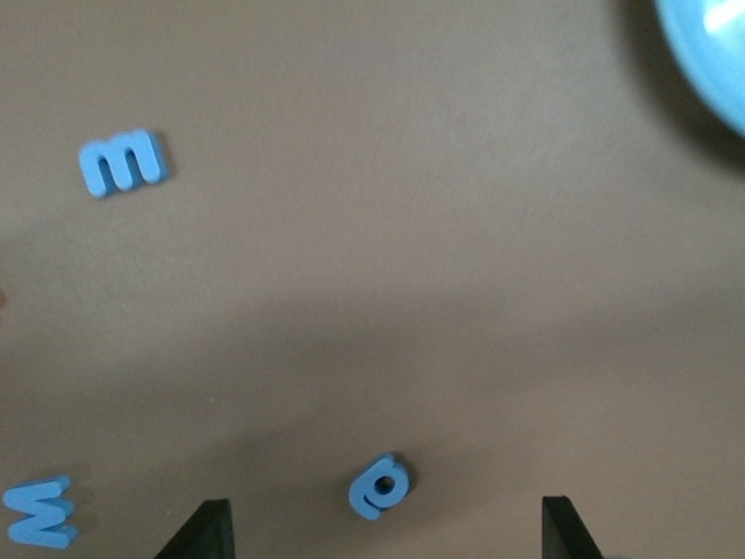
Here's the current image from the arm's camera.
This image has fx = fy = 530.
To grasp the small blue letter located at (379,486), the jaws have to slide left.
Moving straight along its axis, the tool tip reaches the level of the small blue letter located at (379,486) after 10.7 cm.
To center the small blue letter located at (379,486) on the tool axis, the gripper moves 1.1 cm to the left and 4.3 cm down.
